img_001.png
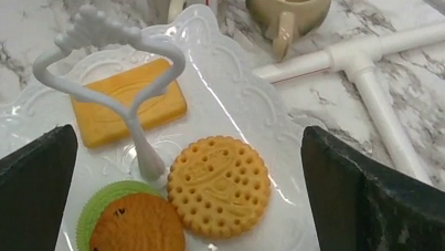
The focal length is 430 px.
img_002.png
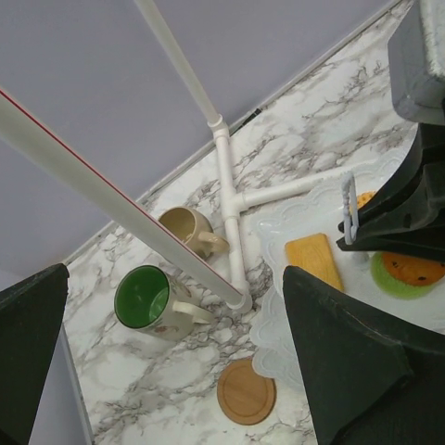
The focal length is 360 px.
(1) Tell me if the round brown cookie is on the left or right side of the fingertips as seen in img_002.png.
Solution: Right
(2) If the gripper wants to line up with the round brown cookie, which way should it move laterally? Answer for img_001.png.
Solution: Left
